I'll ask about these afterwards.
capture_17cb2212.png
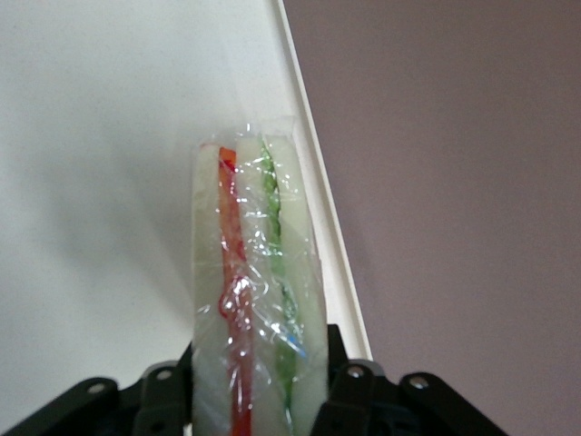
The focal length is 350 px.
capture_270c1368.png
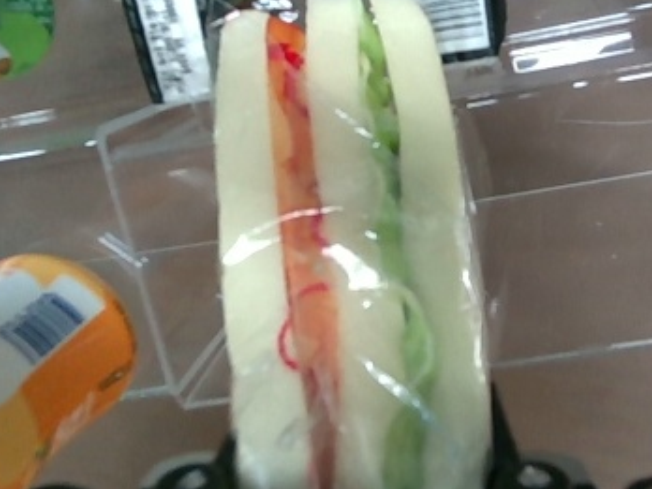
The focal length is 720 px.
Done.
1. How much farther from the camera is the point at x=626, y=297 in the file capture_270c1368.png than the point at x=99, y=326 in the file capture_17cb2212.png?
11.4 cm
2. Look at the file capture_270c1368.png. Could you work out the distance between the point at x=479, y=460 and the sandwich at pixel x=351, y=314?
roughly 3.1 cm
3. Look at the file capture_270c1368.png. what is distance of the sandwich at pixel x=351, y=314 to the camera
roughly 12.5 cm
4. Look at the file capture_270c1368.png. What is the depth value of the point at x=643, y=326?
roughly 33.3 cm
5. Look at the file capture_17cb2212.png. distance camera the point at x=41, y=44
roughly 20.6 cm
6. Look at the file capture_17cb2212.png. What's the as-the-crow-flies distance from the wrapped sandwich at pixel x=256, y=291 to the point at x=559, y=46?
roughly 29.9 cm
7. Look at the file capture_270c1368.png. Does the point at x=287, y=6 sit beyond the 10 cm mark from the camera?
yes
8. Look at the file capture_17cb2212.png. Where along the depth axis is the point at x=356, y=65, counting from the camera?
roughly 23.8 cm
